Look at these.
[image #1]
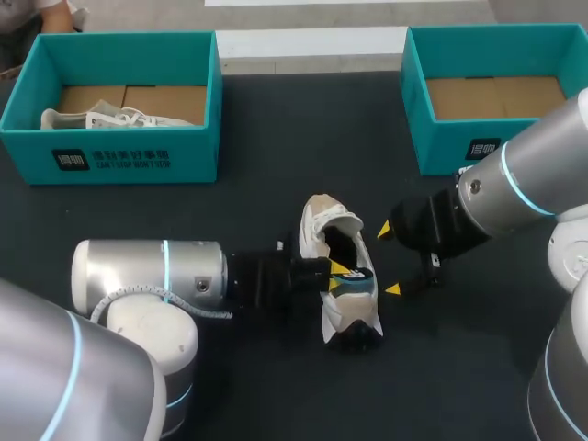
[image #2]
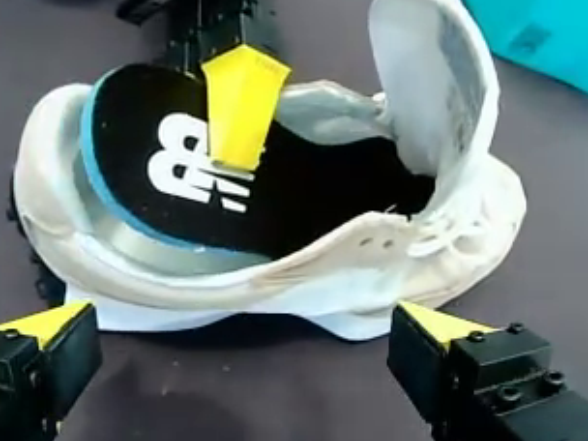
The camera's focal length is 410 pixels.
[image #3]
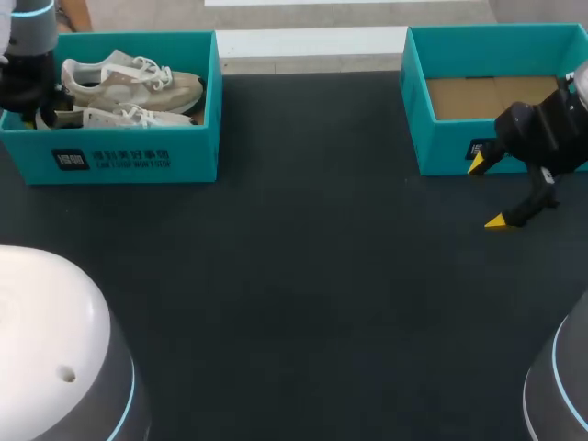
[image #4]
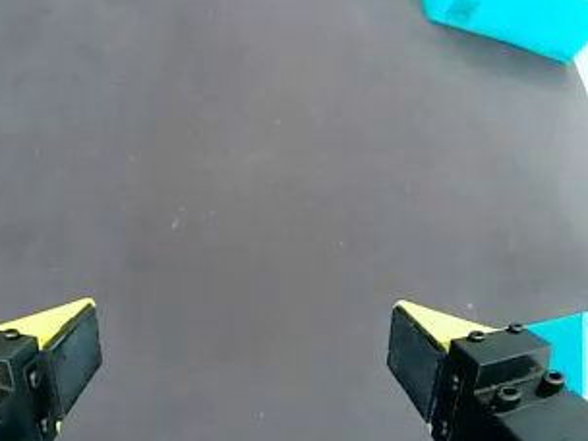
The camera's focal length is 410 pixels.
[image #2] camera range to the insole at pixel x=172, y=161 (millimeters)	121
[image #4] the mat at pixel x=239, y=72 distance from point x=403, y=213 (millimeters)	223
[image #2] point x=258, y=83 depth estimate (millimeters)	131
